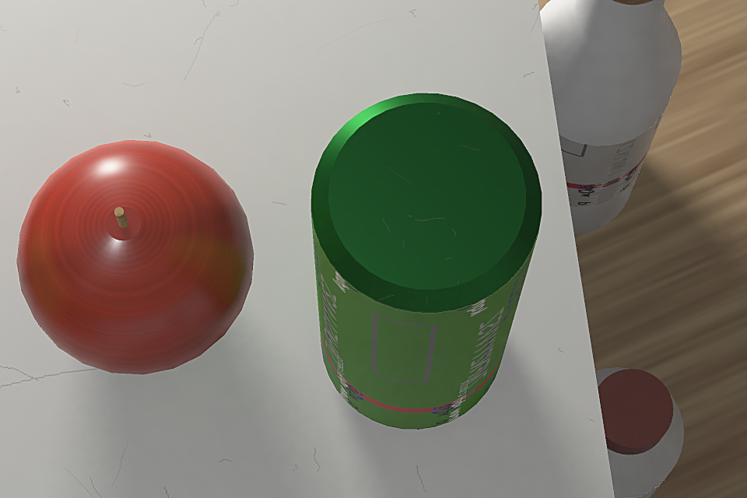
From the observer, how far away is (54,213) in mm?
515

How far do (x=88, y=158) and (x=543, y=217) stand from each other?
139mm

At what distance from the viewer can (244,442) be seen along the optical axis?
1.813 feet

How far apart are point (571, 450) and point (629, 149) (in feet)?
0.79

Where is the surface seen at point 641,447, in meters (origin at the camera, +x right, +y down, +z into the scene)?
(0.099, 0.073, 0.705)

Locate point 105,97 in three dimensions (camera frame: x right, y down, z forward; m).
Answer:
(-0.082, -0.046, 0.584)

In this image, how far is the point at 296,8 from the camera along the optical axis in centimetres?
59.4

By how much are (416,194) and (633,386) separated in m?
0.30

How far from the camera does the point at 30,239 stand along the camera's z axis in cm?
51.9

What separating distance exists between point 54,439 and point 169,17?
0.14 meters

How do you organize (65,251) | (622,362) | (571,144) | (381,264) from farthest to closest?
(622,362), (571,144), (65,251), (381,264)

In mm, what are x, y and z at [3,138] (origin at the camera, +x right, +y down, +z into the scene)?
(-112, -34, 580)

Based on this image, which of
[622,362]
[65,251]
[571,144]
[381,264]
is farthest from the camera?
[622,362]

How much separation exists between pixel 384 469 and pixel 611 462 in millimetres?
196

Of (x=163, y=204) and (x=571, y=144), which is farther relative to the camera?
(x=571, y=144)

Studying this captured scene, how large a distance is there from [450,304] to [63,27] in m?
0.21

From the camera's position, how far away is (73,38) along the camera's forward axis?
0.59 m

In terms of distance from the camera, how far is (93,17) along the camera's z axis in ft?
1.94

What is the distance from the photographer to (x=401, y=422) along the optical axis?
21.30 inches

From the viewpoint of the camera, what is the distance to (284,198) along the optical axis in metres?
0.57

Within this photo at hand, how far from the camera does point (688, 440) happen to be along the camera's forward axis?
2.743 feet

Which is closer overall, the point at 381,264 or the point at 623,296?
the point at 381,264
